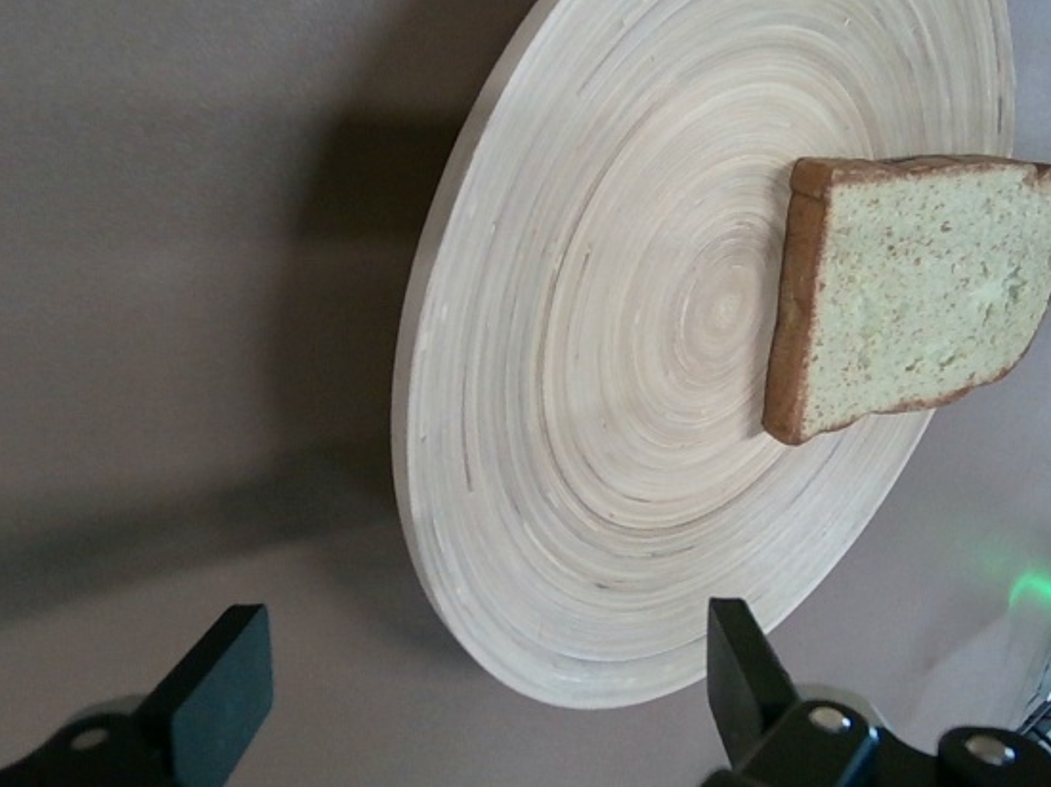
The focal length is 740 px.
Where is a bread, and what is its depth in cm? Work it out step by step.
Position in the image: (922, 260)
Edge pixels: (904, 410), (936, 158)
Apparent size = √((936 − 904)² + (410 − 158)²) = 254 px
Real size ≈ 11.0 cm
Distance = focal length × real size / apparent size = 740 × 11.0 / 254 = 32.0 cm
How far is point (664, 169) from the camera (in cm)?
23.5
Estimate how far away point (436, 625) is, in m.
0.264
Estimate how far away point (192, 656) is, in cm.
12.7
